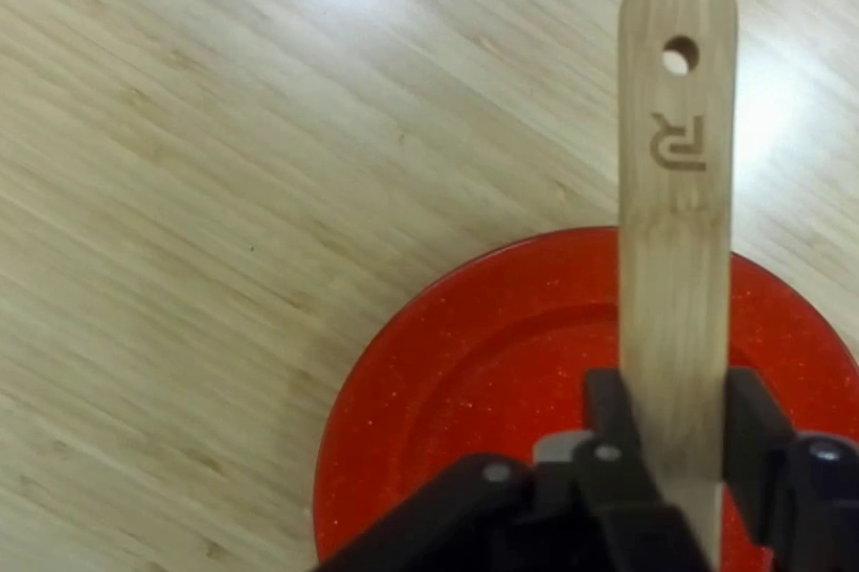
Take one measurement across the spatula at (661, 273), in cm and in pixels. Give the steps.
True span: about 2.3 cm
Edge pixels: (618, 273), (729, 273)
Span in pixels = 729 - 618 = 111 px
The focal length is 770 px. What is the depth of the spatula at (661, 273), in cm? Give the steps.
Distance = focal length * true span / span in pixels = 770 * 2.3 / 111 = 16.0 cm
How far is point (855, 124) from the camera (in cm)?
34.2
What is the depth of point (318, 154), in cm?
33.6
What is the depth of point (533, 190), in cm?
34.3
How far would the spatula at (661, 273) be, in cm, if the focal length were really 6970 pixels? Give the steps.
Distance = focal length * true span / span in pixels = 6970 * 2.3 / 111 = 144.4 cm
